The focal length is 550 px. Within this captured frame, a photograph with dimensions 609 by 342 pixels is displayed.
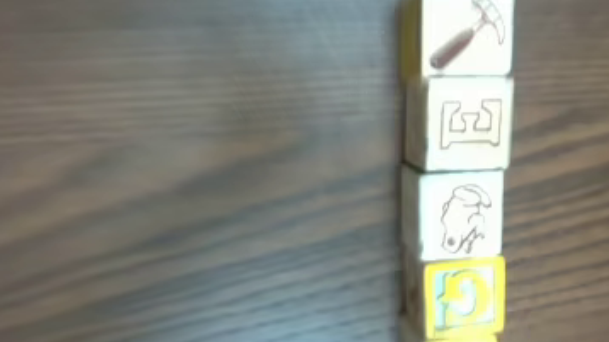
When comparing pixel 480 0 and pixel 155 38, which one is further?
pixel 155 38

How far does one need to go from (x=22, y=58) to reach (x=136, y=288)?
8.9cm

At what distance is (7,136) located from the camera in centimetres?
19.9

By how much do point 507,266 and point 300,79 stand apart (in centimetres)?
11.2

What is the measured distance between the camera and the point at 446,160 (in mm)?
180

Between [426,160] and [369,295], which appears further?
[369,295]

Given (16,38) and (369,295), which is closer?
(16,38)

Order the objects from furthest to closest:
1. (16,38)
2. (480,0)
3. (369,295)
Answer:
(369,295) > (16,38) > (480,0)

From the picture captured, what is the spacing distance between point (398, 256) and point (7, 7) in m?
0.163

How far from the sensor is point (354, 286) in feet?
0.710

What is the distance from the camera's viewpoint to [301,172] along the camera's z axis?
8.18 inches

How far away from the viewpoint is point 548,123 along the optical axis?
0.692 ft

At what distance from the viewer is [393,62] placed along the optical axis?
204 millimetres

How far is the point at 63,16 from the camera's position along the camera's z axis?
194 mm

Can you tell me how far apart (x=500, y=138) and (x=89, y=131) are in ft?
0.465

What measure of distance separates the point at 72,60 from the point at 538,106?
0.170 m

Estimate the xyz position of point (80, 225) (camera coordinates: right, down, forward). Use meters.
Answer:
(-0.081, 0.020, 0.206)

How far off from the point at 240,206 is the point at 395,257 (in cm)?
6.4

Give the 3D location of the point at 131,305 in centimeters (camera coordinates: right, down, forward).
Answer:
(-6.5, 5.1, 21.2)

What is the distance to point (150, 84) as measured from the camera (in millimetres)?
199

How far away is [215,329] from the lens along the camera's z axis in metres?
0.215

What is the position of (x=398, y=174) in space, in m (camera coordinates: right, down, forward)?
(0.036, 0.002, 0.210)

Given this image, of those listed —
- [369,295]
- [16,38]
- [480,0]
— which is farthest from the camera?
[369,295]
